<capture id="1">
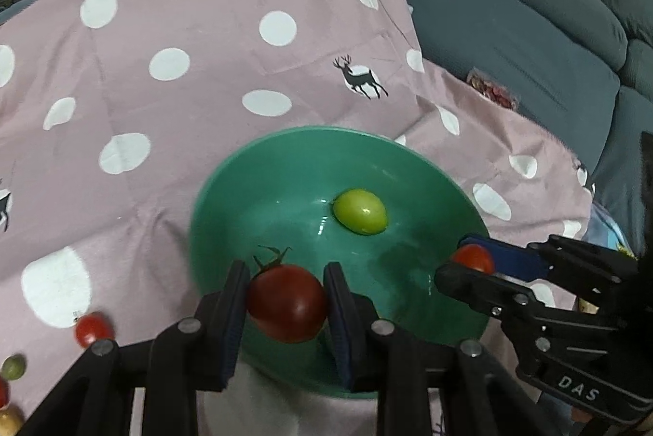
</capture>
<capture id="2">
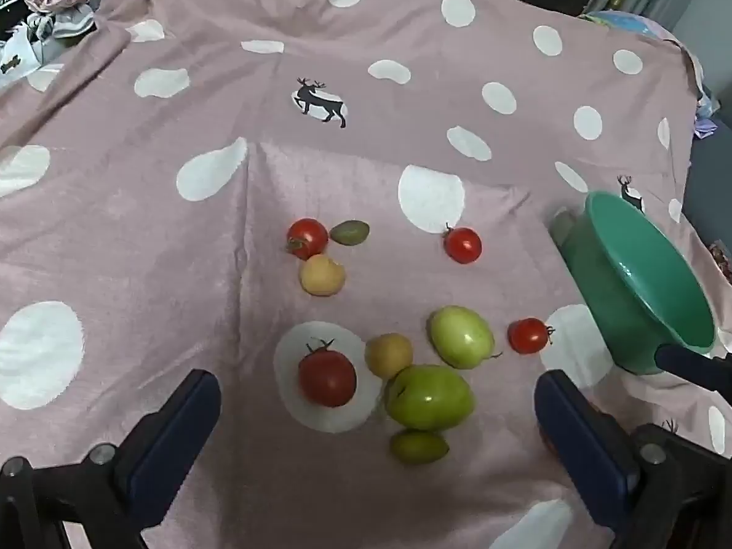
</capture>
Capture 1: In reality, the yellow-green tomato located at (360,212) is 52 millimetres wide.
